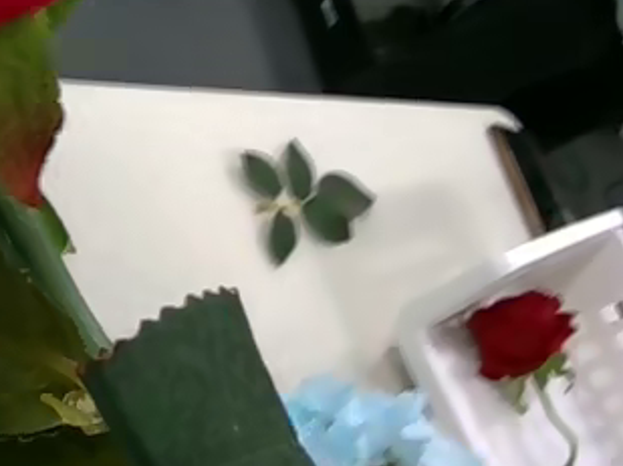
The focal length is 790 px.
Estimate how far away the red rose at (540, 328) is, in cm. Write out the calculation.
Real span ≈ 8.2 cm
Endpoints: (479, 347), (574, 318)
Span in the image = √((574 − 479)² + (347 − 318)²) = 99 px
Distance from the camera = focal length × real span / span in the image = 790 × 8.2 / 99 = 65.4 cm
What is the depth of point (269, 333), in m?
0.55
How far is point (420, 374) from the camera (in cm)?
58.2
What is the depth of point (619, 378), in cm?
72.2
